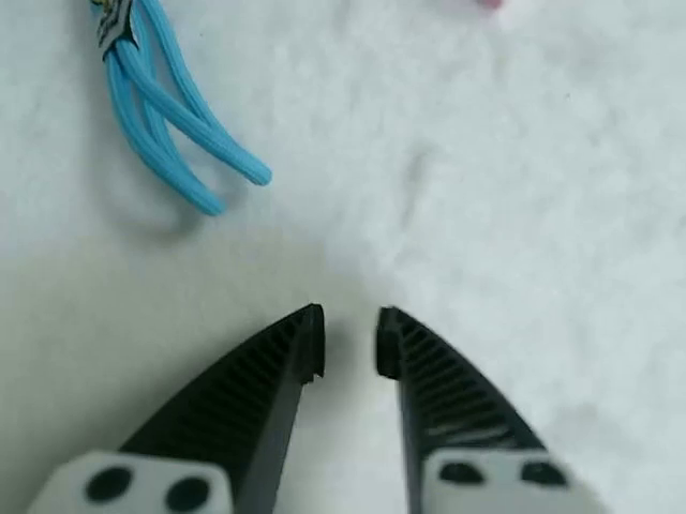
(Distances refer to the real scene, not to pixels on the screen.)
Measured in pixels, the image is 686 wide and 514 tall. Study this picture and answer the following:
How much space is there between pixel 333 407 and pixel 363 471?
0.02 meters

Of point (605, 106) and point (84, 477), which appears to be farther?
point (605, 106)

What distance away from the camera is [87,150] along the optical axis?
0.460 feet

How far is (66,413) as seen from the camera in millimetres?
135

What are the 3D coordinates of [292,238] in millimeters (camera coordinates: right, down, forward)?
(-19, -6, 140)

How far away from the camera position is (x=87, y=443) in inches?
5.32

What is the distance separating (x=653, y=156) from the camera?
14.2 centimetres

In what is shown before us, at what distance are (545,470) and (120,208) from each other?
0.413ft

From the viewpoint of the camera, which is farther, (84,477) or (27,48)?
(27,48)

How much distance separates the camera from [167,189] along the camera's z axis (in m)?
0.14

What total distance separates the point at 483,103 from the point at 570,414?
0.304ft

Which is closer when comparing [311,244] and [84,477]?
[84,477]

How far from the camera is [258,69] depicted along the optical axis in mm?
143

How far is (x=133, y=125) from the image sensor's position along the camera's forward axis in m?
0.13

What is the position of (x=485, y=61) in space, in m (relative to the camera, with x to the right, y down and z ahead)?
(0.038, -0.058, 0.143)

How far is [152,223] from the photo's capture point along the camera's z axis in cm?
14.0

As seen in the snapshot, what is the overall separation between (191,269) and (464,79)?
9.7cm

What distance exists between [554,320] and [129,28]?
0.469ft

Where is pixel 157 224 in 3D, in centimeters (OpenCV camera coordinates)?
(-5.7, -1.0, 14.0)

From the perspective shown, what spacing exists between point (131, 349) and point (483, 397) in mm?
98

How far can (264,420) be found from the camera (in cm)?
9.2
